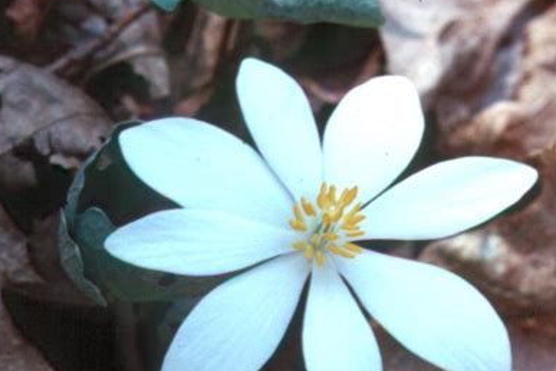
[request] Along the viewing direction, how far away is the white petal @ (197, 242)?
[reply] around 154 mm
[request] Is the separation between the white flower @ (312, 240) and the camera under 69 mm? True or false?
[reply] false
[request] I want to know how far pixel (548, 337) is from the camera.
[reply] around 188 mm
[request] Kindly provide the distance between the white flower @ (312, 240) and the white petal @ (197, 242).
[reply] around 11 mm
